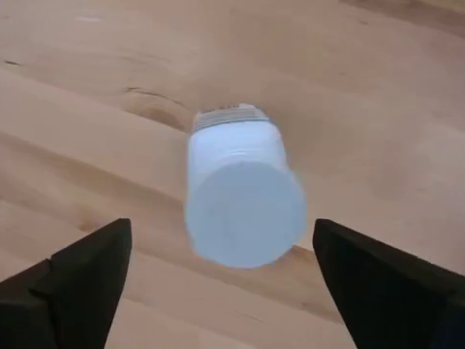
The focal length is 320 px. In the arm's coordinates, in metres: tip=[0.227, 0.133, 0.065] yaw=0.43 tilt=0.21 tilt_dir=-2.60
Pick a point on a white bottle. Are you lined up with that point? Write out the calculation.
White bottle: at (244, 202)
Spot straight below the gripper: (226, 231)
Offset right in the image: about 0.006 m
Offset up in the image: about 0.014 m
Image right, in the arm's axes = (cos(yaw), sin(yaw)) = (cos(0.43), sin(0.43)) = (0.909, 0.417)
Image up, in the arm's axes = (-sin(yaw), cos(yaw)) = (-0.417, 0.909)
Move = offset right * image right + offset up * image up = 0.006 * (0.909, 0.417) + 0.014 * (-0.417, 0.909) = (0.000, 0.015) m
Goal = tip + move = (0.227, 0.133) + (0.000, 0.015) = (0.227, 0.148) m
Length of the move = sqrt(0.000^2 + 0.015^2) = 0.015 m
Lined up (within 0.02 m)? 0.015 < 0.02, so yes
